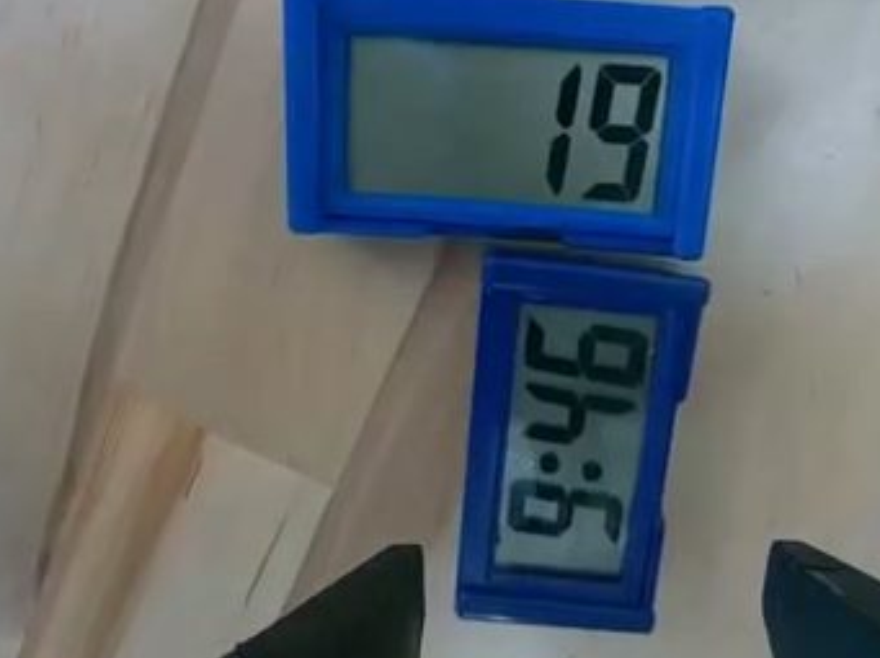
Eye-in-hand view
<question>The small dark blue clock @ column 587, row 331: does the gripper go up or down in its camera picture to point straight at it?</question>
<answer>up</answer>
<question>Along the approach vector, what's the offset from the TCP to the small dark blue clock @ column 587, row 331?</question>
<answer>3.0 centimeters</answer>
